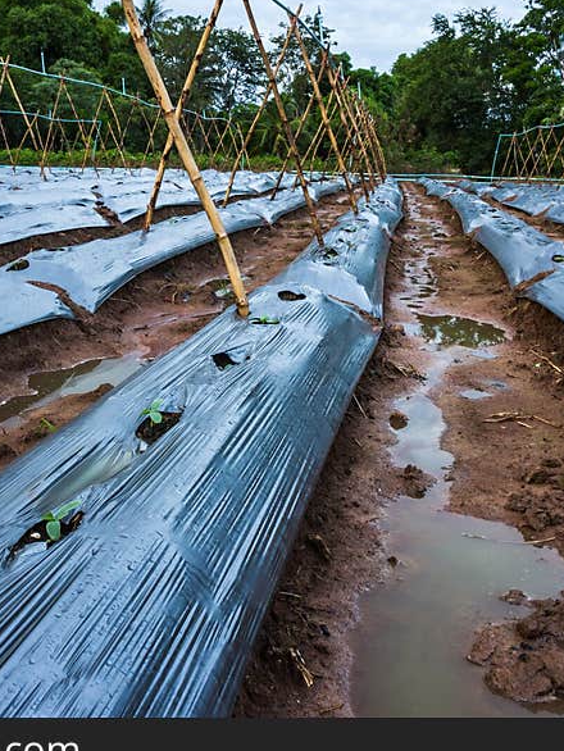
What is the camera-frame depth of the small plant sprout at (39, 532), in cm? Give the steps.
Opposite edges: (4, 562), (81, 508)
Actual size parallel to the image plane ~ 26.8 cm
Size in the image = sqrt((81 - 4)**2 + (562 - 508)**2) = 94 px
Focal length ~ 640 px
Depth = focal length * actual size / size in the image = 640 * 26.8 / 94 = 182.5 cm
